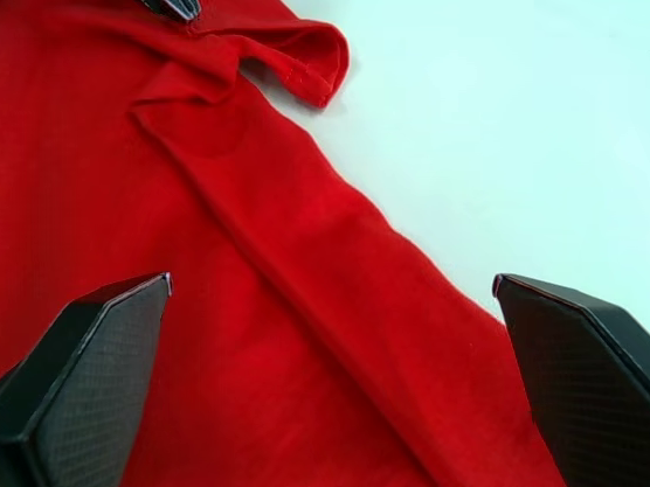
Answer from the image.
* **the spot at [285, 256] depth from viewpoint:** 15.6 cm
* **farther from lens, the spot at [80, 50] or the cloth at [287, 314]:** the spot at [80, 50]
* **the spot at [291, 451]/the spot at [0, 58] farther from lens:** the spot at [0, 58]
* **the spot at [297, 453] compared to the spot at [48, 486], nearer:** the spot at [48, 486]
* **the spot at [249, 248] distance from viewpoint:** 15.5 cm
